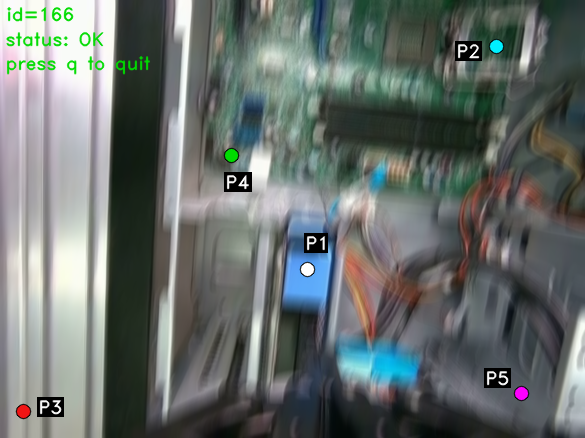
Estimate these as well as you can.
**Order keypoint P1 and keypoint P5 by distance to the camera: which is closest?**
keypoint P1

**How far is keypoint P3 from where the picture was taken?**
6 in

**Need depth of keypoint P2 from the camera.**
12 in

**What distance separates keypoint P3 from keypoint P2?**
15 in

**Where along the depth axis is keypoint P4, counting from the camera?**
12 in

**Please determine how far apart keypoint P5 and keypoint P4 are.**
11 in

